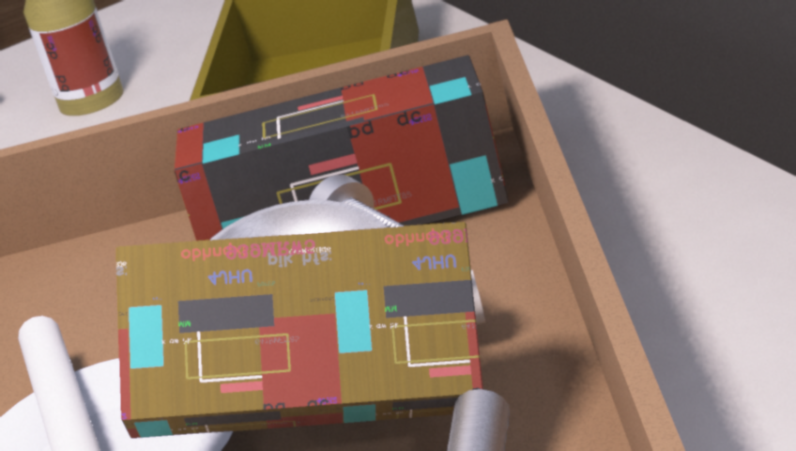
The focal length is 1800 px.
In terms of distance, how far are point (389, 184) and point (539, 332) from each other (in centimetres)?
16.2

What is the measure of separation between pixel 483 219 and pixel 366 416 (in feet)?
0.837

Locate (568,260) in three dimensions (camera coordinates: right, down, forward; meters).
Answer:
(0.095, 0.020, 1.002)

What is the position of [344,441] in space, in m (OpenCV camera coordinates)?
(-0.029, 0.114, 0.954)

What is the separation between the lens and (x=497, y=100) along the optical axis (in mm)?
1210

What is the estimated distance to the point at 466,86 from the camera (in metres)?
1.104

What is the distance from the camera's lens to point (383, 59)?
3.897 ft

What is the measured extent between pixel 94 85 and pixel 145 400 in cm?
57.9

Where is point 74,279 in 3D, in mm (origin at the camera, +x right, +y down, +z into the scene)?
(-212, 35, 1177)

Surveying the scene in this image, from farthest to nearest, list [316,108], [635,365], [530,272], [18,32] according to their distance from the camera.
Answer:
1. [18,32]
2. [316,108]
3. [530,272]
4. [635,365]

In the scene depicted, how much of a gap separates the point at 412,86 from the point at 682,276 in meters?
0.219

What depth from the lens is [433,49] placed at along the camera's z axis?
1188mm

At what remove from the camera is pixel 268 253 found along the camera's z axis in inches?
35.32

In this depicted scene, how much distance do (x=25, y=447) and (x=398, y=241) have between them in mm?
259

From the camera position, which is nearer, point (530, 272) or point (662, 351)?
point (662, 351)

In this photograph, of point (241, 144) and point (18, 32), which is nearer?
point (241, 144)

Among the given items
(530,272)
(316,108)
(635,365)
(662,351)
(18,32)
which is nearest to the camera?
(635,365)

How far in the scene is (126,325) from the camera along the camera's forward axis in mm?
882

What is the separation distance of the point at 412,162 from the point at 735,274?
215 mm

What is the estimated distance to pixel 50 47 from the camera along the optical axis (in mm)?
1385

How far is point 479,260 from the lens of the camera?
3.546 feet

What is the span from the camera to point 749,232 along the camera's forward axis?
104.5cm
